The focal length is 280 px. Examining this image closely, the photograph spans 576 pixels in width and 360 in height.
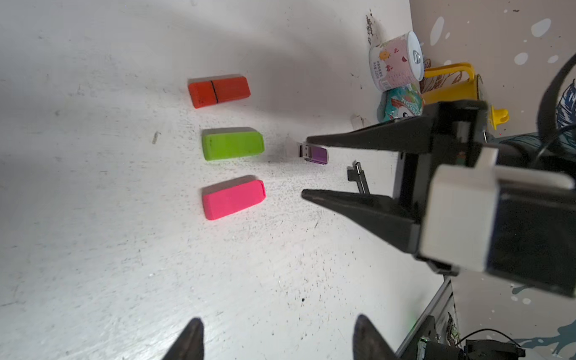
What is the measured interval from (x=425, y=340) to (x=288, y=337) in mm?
352

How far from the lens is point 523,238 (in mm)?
97

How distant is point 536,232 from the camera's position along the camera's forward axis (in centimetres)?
9.5

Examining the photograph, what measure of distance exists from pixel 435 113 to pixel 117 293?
21.8cm

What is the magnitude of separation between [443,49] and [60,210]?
838 mm

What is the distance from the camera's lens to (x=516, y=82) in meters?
0.63

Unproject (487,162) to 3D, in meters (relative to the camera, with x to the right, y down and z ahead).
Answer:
(0.107, -0.009, 0.157)

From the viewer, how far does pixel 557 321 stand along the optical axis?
2.041 ft

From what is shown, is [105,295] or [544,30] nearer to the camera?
[105,295]

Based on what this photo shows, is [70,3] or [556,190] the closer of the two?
[556,190]

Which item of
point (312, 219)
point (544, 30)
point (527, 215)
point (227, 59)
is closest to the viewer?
point (527, 215)

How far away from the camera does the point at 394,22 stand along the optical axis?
591 mm

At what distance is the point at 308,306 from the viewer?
0.29 m

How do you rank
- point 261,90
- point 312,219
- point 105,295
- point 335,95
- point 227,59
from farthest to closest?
point 335,95 → point 312,219 → point 261,90 → point 227,59 → point 105,295

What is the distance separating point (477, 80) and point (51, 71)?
25.52 inches

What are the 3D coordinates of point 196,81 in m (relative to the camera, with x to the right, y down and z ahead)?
(-0.068, -0.069, 0.206)

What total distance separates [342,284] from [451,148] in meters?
0.22

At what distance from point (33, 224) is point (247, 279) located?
0.471ft

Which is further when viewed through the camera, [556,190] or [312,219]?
[312,219]

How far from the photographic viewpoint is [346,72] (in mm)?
398

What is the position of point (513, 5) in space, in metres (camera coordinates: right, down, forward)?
(0.497, -0.362, 0.629)

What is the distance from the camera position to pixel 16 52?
128 millimetres

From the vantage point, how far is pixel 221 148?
8.24 inches
